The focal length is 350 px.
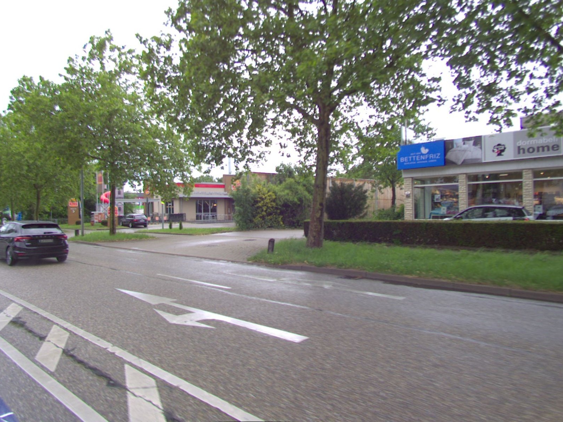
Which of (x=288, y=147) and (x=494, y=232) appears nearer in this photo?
(x=494, y=232)

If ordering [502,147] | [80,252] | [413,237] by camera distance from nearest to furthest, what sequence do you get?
1. [80,252]
2. [413,237]
3. [502,147]

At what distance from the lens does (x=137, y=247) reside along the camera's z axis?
18.2m

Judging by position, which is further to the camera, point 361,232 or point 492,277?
point 361,232

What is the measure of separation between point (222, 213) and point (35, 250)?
134 ft

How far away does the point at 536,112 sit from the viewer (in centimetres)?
1180

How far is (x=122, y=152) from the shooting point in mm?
21353

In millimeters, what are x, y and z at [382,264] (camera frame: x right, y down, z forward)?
(2585, 1351, 9246)

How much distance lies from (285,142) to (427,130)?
567 inches

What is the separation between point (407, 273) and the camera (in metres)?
8.67

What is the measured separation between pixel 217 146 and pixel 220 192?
120 ft

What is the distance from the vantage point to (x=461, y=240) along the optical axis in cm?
1331

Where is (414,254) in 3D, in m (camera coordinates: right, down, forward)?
(3.71, 1.20, 10.19)

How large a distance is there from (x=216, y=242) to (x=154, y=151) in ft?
23.7

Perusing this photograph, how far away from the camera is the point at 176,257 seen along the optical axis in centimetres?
1394

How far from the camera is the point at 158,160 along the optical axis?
21576 mm

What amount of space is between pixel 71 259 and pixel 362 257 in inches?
360

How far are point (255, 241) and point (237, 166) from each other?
4349 millimetres

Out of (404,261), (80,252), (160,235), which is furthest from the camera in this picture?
(160,235)

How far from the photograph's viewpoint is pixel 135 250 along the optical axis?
16.7 m

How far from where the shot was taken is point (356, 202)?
17629mm

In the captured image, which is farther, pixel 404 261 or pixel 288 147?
pixel 288 147

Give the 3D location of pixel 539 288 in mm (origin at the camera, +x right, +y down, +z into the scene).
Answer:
(4890, 1431, 7076)
